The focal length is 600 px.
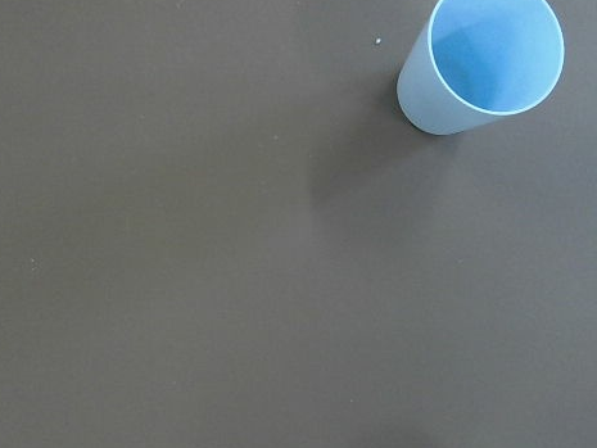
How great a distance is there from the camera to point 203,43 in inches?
14.28

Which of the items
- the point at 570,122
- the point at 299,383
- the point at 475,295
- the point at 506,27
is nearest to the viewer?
the point at 506,27

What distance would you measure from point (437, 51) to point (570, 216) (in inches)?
5.41

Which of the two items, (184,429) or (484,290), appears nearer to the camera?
(184,429)

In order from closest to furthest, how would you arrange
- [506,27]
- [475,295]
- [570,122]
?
[506,27] → [475,295] → [570,122]

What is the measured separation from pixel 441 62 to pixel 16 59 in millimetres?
251

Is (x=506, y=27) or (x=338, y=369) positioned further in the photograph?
(x=338, y=369)

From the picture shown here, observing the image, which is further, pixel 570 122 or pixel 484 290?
pixel 570 122

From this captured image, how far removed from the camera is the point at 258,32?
369 millimetres

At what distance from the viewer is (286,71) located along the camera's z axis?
1.208ft

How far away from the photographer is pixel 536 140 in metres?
0.388

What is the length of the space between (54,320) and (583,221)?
329 millimetres

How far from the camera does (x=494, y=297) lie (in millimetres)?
370

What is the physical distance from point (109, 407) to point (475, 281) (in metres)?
0.227

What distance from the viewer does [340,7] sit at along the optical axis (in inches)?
14.93

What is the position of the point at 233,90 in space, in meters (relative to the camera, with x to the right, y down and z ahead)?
(-0.039, -0.080, 0.361)

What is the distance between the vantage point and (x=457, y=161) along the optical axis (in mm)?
378

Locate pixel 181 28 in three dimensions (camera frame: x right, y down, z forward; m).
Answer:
(-0.070, -0.117, 0.362)

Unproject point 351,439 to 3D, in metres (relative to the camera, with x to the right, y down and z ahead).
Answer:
(0.031, 0.125, 0.345)

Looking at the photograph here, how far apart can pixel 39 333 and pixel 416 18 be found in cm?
29.6

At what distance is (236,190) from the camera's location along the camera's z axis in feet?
1.161

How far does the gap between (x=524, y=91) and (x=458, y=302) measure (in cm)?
13.2

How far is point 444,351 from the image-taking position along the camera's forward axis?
0.361m
